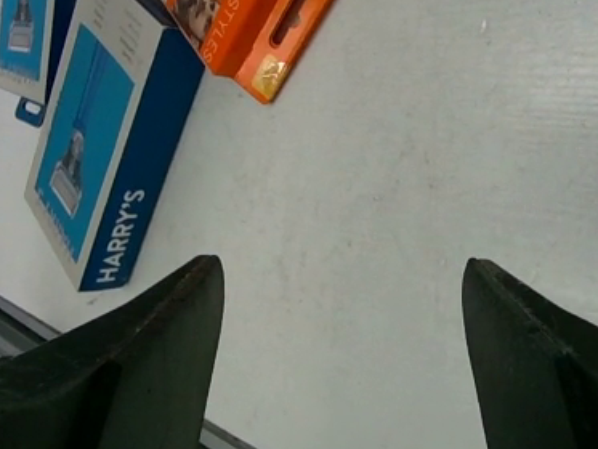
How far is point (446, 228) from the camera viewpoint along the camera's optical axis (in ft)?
0.83

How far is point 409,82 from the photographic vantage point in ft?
0.86

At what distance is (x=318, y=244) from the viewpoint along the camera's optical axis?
0.31 meters

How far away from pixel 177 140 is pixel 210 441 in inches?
7.13

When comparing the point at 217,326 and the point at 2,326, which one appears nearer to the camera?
the point at 217,326

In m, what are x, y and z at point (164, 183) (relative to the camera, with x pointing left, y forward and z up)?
(0.085, 0.407, 0.026)

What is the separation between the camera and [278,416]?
33.6 cm

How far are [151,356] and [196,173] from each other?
28.6cm

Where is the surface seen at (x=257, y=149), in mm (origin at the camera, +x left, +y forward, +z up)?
(22, 338, 40)

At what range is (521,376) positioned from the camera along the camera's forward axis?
98 mm

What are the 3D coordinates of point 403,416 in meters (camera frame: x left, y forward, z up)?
(-0.045, 0.274, -0.082)

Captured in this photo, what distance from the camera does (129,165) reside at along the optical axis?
0.38m

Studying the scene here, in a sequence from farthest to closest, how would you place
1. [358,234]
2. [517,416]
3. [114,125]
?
[114,125], [358,234], [517,416]

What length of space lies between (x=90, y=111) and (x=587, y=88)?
0.31 m

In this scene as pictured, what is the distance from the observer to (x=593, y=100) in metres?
0.20

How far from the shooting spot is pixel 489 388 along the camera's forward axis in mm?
122

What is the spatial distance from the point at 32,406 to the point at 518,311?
7.3 centimetres

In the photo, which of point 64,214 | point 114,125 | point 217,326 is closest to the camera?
point 217,326

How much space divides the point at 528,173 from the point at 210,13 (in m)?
0.19

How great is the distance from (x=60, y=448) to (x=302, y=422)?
0.26 metres

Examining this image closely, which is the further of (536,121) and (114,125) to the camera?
(114,125)

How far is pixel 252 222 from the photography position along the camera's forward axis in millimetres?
344
